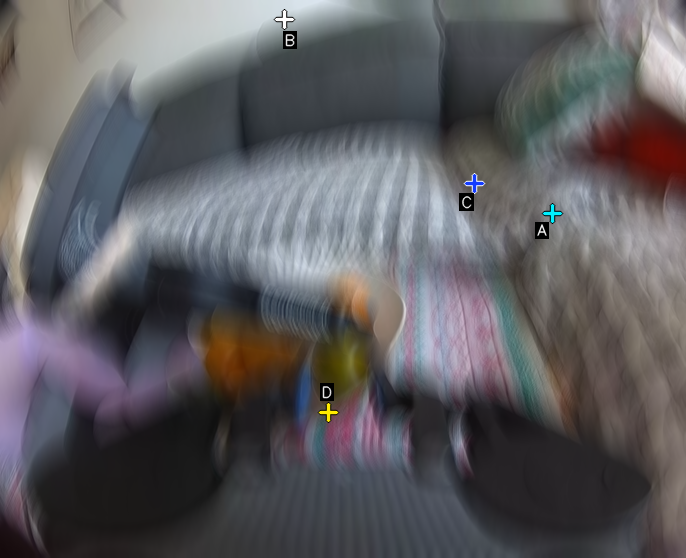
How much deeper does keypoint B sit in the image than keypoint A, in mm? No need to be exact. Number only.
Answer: 544
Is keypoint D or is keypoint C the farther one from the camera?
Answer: keypoint C
